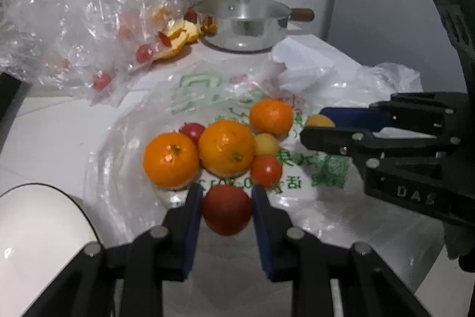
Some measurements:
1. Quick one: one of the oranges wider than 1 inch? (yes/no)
yes
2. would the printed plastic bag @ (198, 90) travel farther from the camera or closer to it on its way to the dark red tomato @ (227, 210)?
closer
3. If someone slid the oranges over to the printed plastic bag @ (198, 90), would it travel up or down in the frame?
up
